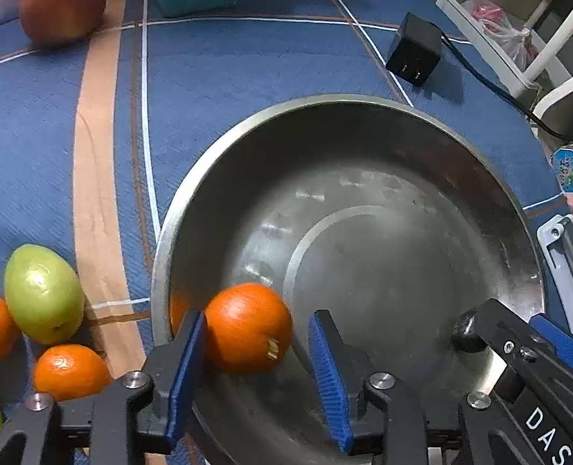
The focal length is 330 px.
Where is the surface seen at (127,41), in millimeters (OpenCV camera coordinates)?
(-120, -150, 206)

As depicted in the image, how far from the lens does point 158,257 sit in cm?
12.7

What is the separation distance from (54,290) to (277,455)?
123 mm

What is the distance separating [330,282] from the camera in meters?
0.17

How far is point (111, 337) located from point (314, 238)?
0.12m

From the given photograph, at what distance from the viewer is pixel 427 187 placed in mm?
210

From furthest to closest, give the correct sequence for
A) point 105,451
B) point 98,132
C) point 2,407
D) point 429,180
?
point 429,180 → point 98,132 → point 2,407 → point 105,451

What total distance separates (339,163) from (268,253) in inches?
2.84

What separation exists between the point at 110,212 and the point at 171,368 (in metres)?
0.11

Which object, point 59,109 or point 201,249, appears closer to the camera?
point 201,249

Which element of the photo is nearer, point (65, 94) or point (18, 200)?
point (18, 200)

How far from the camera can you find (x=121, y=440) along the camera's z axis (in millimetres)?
50

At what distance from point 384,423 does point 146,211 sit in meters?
0.15

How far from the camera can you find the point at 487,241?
201 millimetres

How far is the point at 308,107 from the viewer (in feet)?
0.57

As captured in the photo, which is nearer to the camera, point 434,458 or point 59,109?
point 434,458

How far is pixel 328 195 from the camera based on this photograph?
193mm

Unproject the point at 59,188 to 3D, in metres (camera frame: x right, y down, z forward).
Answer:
(-0.126, -0.025, 0.154)

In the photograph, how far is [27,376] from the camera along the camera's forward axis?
11.8 cm

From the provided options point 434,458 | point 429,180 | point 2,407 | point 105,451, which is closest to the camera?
point 105,451

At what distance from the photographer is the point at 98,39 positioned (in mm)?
202

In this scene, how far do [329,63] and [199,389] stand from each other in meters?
0.24

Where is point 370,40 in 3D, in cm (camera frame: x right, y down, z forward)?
(8.4, -18.1, 27.1)
